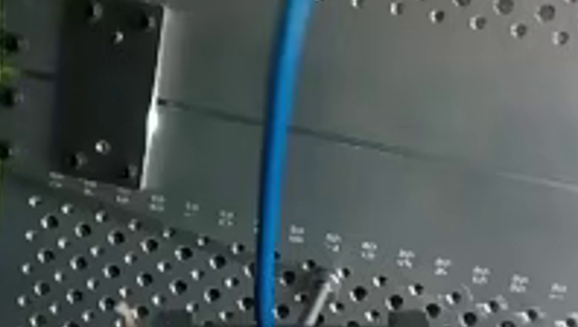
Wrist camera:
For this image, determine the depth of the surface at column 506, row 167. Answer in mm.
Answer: 451 mm
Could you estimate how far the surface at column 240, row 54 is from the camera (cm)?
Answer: 47 cm
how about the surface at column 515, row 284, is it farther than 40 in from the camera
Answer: nope
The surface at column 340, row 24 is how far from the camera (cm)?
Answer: 46 cm
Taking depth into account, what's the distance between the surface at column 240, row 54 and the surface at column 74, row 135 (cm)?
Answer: 10 cm
